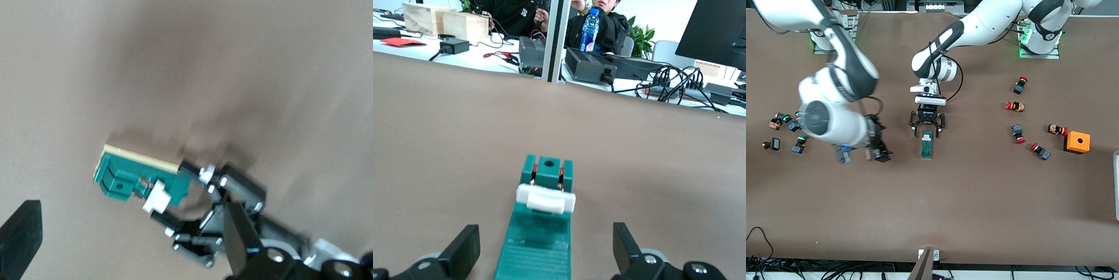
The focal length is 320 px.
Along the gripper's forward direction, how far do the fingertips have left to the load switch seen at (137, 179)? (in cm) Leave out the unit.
21.5
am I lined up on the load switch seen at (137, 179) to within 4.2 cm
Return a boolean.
False
